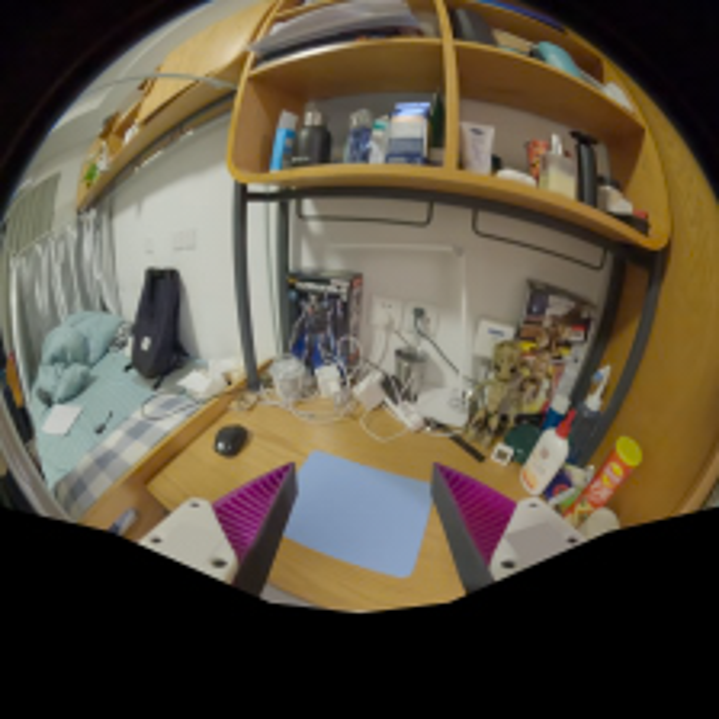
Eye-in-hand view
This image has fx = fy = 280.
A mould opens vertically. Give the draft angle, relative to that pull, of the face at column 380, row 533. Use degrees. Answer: 89°
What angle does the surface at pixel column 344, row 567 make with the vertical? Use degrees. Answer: 90°
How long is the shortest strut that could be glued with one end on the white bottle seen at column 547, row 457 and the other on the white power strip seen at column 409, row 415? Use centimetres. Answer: 25.2 centimetres
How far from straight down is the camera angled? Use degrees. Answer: 61°
